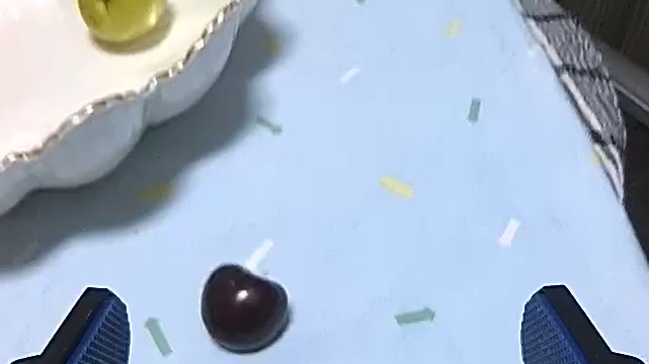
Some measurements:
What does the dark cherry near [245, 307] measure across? roughly 1.2 in
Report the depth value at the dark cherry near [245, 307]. roughly 7.6 in
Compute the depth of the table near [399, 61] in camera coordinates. roughly 12.3 in
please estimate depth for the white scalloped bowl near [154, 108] roughly 9.1 in
